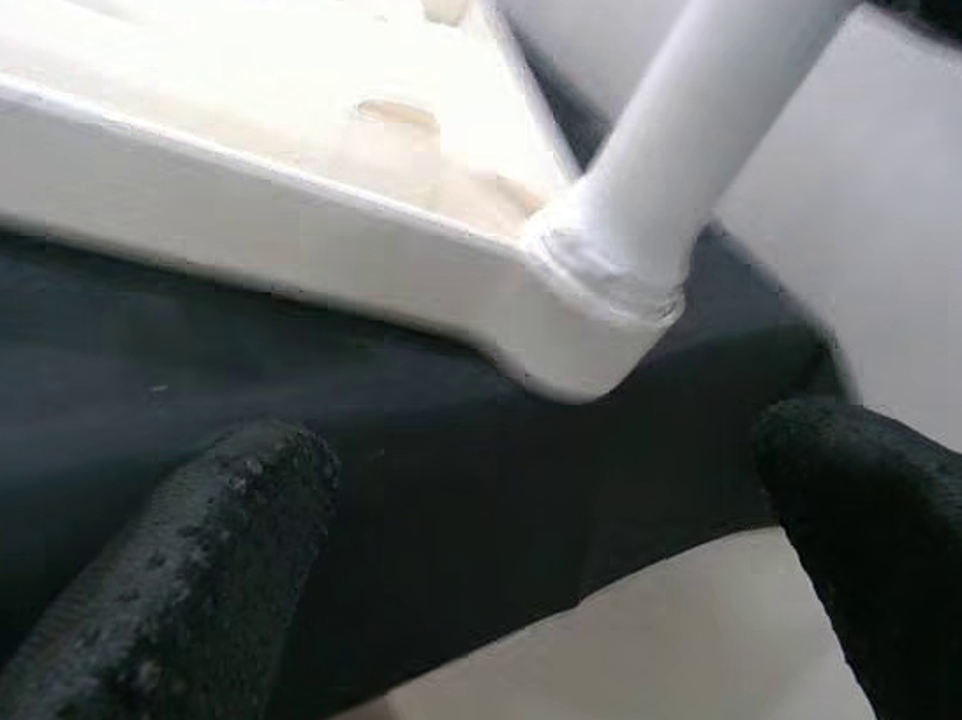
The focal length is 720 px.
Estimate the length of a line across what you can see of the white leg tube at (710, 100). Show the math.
Physical size ≈ 3.7 cm
Edges: (652, 63), (761, 134)
Size in pixels = √((761 − 652)² + (134 − 63)²) = 130 px
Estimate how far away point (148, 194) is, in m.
0.174
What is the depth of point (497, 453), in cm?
22.2
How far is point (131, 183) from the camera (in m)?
0.172
